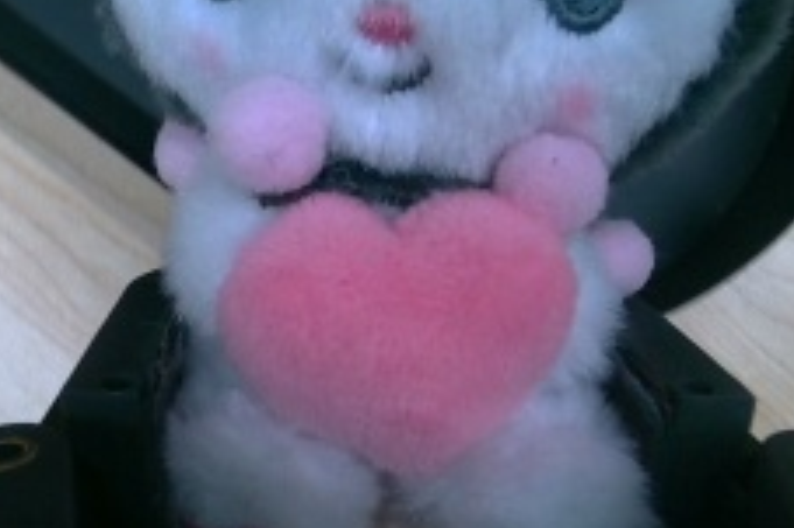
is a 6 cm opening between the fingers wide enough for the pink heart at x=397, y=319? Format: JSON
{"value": true}
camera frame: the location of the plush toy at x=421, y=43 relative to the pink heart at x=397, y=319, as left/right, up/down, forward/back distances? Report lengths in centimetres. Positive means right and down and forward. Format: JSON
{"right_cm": 0.2, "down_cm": -2.0, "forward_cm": -0.2}
